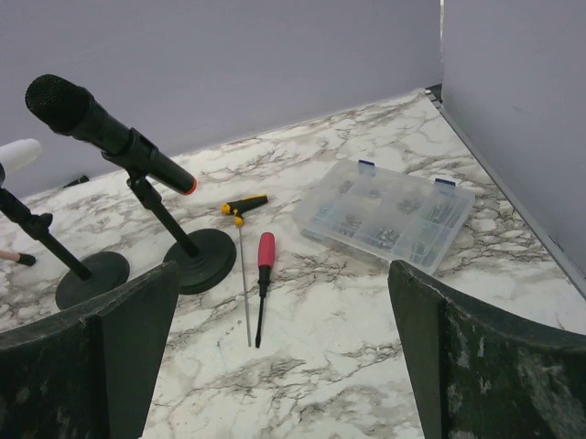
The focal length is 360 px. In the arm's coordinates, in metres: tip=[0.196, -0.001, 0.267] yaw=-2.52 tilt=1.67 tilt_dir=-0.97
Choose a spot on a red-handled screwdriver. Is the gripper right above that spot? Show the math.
Red-handled screwdriver: at (264, 274)
Spot straight below the gripper: below the picture
Offset right in the picture ≈ -0.098 m
Offset up in the picture ≈ 0.196 m
Picture right, in the arm's axes = (cos(yaw), sin(yaw)) = (cos(-2.52), sin(-2.52)) = (-0.813, -0.582)
Picture up, in the arm's axes = (-sin(yaw), cos(yaw)) = (0.582, -0.813)
Move = offset right × picture right + offset up × picture up = -0.098 × (-0.813, -0.582) + 0.196 × (0.582, -0.813) = (0.194, -0.102) m
Target = tip + move = (0.196, -0.001) + (0.194, -0.102) = (0.390, -0.103) m
Length of the move = √(0.194² + (-0.102)²) = 0.219 m
Lined up (within 0.02 m)? 0.219 ≥ 0.02, so no
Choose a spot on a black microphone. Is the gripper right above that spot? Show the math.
Black microphone: at (102, 128)
Spot straight below the gripper: below the picture
Offset right in the picture ≈ -0.193 m
Offset up in the picture ≈ 0.221 m
Picture right, in the arm's axes = (cos(yaw), sin(yaw)) = (cos(-2.52), sin(-2.52)) = (-0.813, -0.582)
Picture up, in the arm's axes = (-sin(yaw), cos(yaw)) = (0.582, -0.813)
Move = offset right × picture right + offset up × picture up = -0.193 × (-0.813, -0.582) + 0.221 × (0.582, -0.813) = (0.286, -0.067) m
Target = tip + move = (0.196, -0.001) + (0.286, -0.067) = (0.482, -0.068) m
Length of the move = √(0.286² + (-0.067)²) = 0.294 m
Lined up (within 0.02 m)? 0.294 ≥ 0.02, so no
